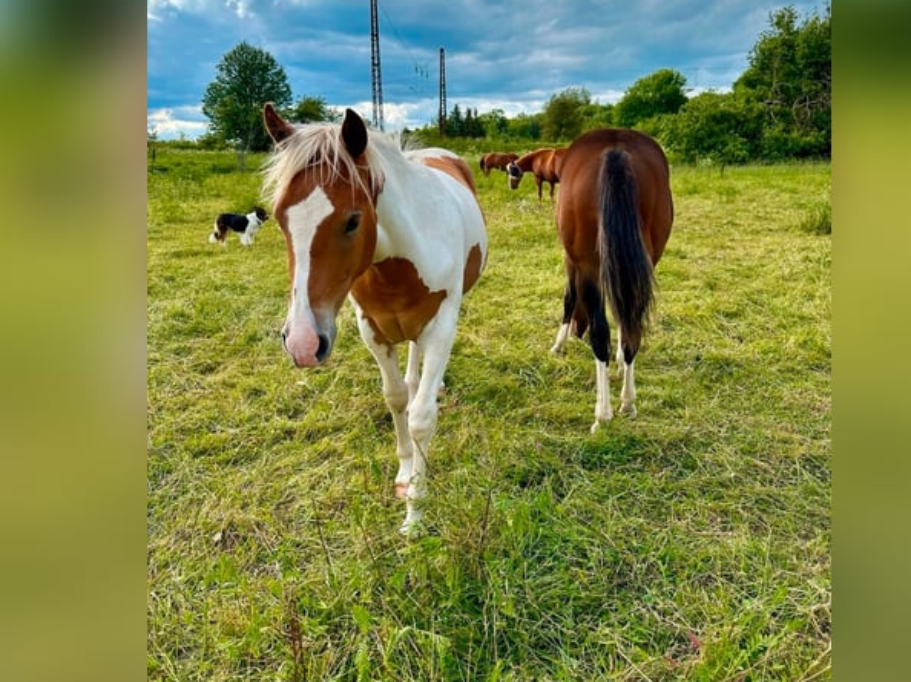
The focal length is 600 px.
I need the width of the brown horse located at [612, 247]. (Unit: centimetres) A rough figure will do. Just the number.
44
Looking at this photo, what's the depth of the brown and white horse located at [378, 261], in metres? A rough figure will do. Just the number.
1.94
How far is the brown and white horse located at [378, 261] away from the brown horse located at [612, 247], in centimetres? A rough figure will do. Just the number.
104
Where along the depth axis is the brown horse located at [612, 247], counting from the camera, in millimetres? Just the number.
2508
